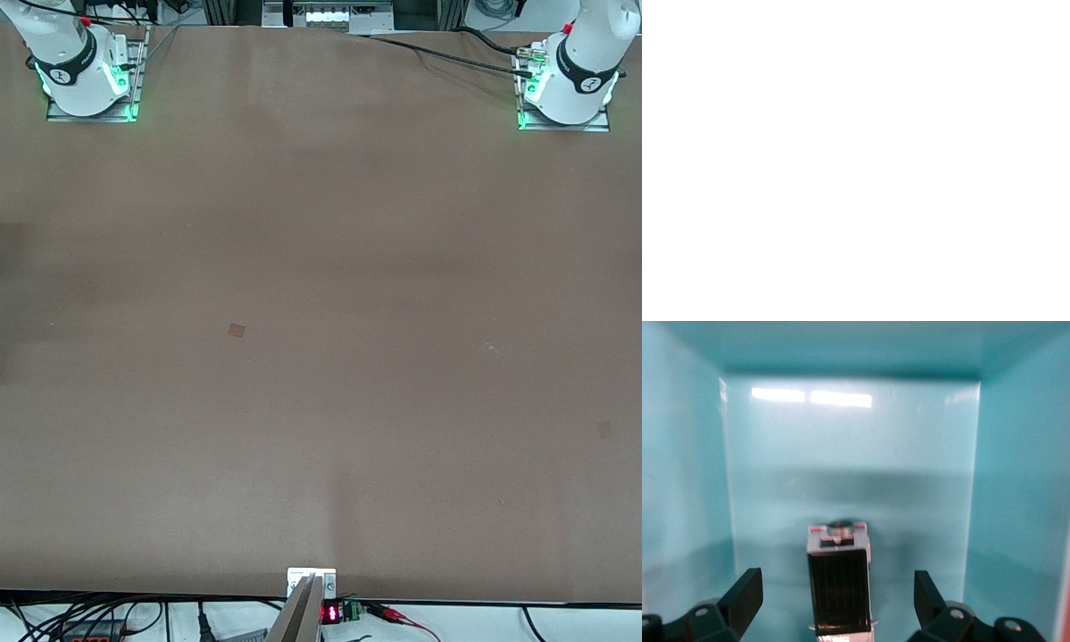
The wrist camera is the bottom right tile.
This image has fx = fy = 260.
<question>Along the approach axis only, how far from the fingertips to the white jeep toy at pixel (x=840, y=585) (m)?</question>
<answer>0.021 metres</answer>
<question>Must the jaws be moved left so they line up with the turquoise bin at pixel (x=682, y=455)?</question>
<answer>Yes</answer>
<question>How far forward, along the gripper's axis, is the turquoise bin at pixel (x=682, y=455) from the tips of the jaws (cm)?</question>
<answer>1.4 centimetres</answer>
